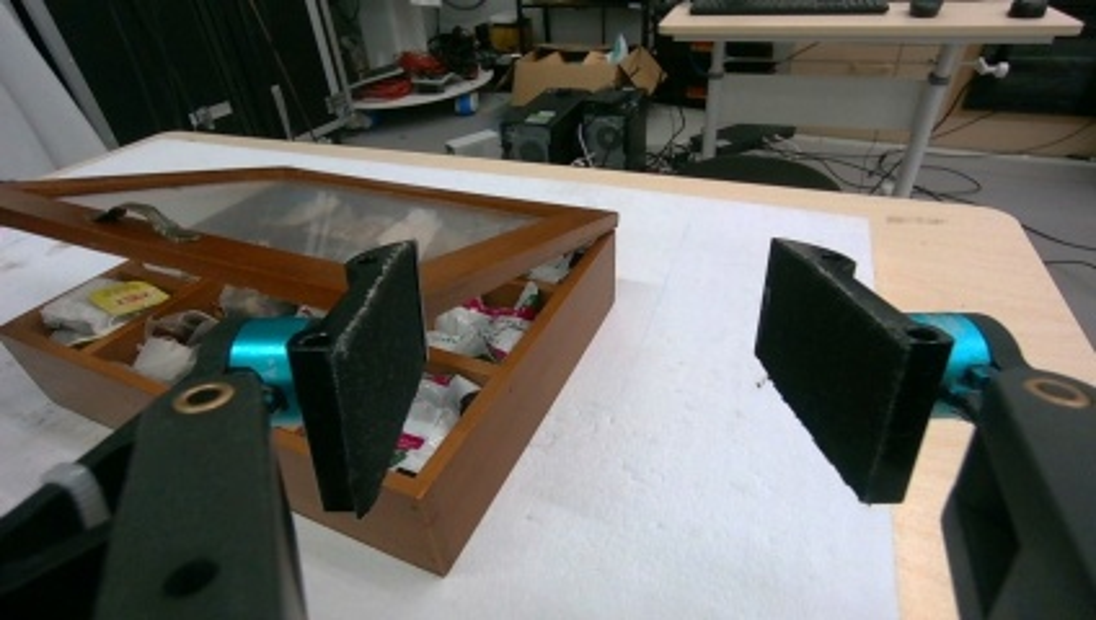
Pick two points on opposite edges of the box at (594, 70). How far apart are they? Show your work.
Real span: about 65.0 cm
Opposite edges: (516, 77), (657, 65)
Span in the image = sqrt((657 - 516)^2 + (77 - 65)^2) = 142 px
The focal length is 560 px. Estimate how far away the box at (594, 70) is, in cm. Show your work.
Depth = focal length * real span / span in the image = 560 * 65.0 / 142 = 256.3 cm
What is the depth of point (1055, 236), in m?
1.615
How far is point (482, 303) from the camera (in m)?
0.284
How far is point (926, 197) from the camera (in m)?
1.871
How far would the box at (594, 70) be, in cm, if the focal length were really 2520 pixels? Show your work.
Depth = focal length * real span / span in the image = 2520 * 65.0 / 142 = 1153.5 cm
